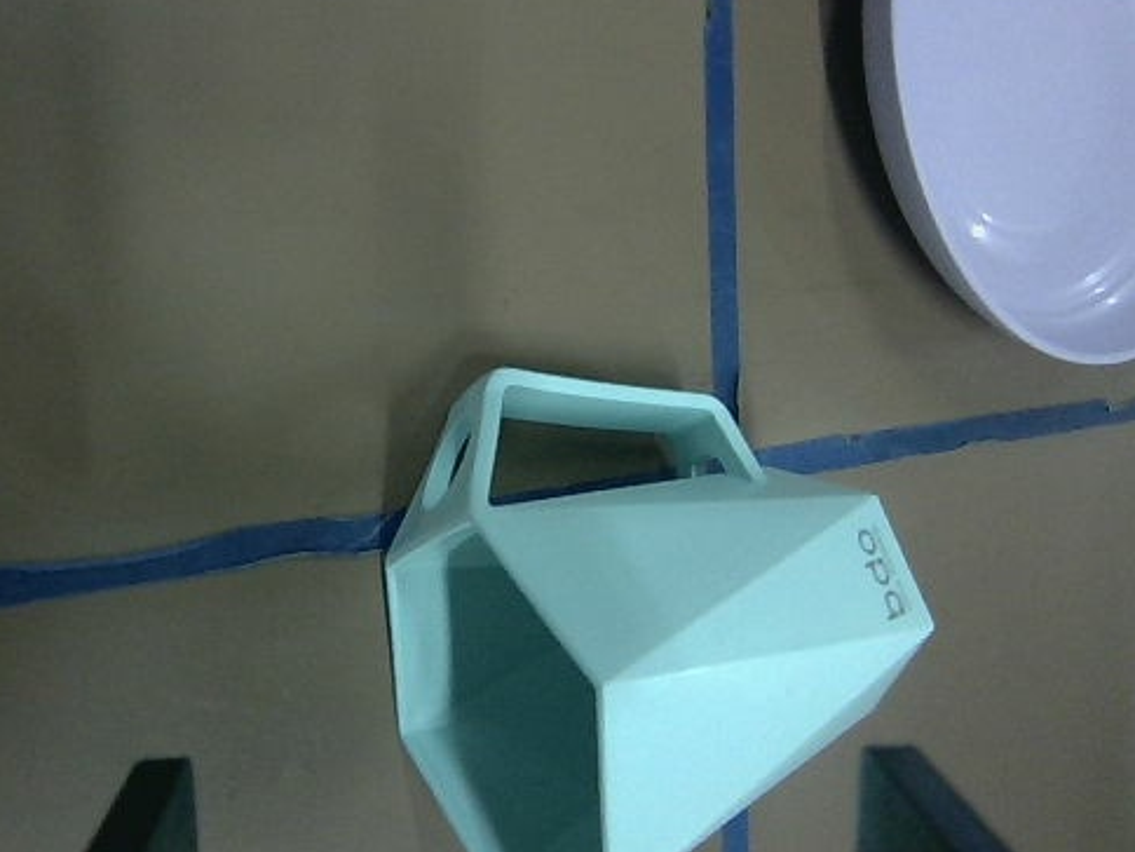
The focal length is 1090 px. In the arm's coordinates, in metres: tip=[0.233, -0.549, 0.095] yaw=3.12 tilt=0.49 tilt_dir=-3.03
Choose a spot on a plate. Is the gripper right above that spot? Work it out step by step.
Plate: at (1021, 5)
Spot straight below the gripper: (293, 626)
Offset right in the image ≈ 0.242 m
Offset up in the image ≈ 0.164 m
Image right, in the arm's axes = (cos(yaw), sin(yaw)) = (cos(3.12), sin(3.12)) = (-1.000, 0.022)
Image up, in the arm's axes = (-sin(yaw), cos(yaw)) = (-0.022, -1.000)
Move = offset right * image right + offset up * image up = 0.242 * (-1.000, 0.022) + 0.164 * (-0.022, -1.000) = (-0.246, -0.159) m
Target = tip + move = (0.233, -0.549) + (-0.246, -0.159) = (-0.013, -0.708) m
Distance to move = sqrt((-0.246)^2 + (-0.159)^2) = 0.293 m
Lined up (within 0.02 m)? 0.293 >= 0.02, so no
